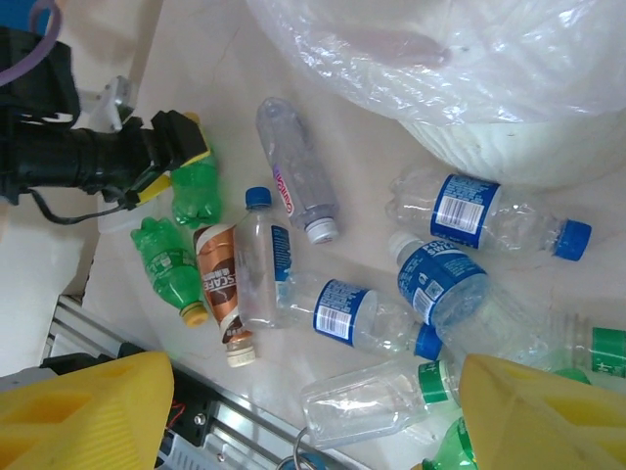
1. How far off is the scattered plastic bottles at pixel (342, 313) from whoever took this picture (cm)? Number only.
34.8
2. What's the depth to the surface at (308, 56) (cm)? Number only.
14.9
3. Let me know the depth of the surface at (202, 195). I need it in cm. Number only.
48.9
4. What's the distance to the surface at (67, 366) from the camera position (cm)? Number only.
41.4
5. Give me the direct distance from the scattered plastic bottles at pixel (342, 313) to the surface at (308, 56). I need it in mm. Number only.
246
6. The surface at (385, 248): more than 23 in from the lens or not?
nope
